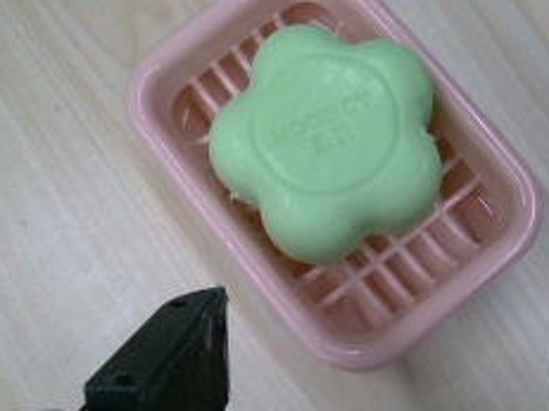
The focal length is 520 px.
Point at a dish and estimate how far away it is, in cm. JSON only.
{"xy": [400, 329], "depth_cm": 14.9}
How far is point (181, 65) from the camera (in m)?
0.164
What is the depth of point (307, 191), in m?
0.134
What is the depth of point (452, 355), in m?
0.179
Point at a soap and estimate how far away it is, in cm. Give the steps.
Pixel: (324, 134)
Edges: (257, 50), (411, 227)
Span in pixels = sqrt((411 - 257)**2 + (227 - 50)**2) = 235 px
Actual span ~ 6.4 cm
Distance from the camera = focal length * actual span / span in pixels = 520 * 6.4 / 235 = 14.2 cm
